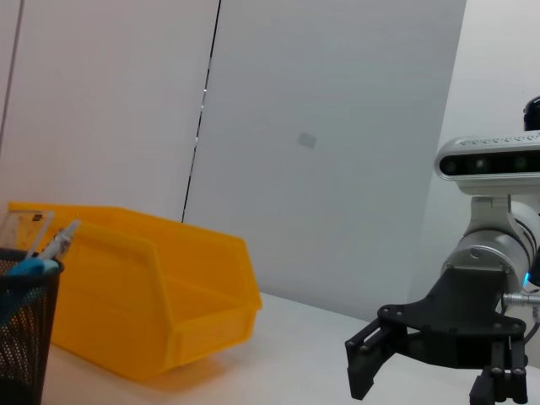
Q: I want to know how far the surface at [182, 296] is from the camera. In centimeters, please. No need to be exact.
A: 55 centimeters
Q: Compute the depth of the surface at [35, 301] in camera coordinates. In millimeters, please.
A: 322 millimeters
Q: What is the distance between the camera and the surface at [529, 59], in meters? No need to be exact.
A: 1.43 meters
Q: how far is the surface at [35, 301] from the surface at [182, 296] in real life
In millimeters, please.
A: 237 millimeters
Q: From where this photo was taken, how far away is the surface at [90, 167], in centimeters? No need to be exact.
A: 66 centimeters
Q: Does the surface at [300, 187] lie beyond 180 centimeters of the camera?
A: no
